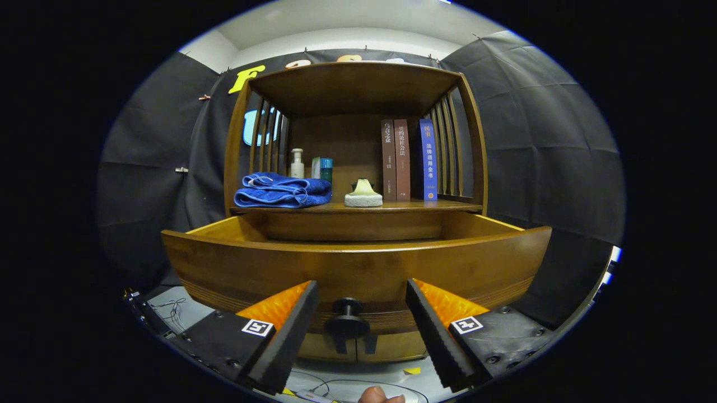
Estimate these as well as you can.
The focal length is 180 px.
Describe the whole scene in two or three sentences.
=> A brown wooden cabinet stands in front of dark cloth hangings, with its wide drawer pulled open. On the shelf above the drawer are a folded blue cloth, some small bottles, a brush-like item with a pale base, and a few upright books. Two dark gripper jaws with orange inner parts reach in from the bottom of the view.
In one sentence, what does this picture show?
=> It shows a wide-angle view of a gripper in front of a wooden cabinet with an open drawer and a shelf holding books and other small items.
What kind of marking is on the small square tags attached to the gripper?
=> The tags carry a black-and-white blocky, code-like pattern.
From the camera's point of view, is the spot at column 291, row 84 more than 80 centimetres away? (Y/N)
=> N.
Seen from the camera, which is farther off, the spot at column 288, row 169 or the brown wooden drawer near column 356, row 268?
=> The spot at column 288, row 169.
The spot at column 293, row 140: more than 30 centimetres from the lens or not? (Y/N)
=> Y.
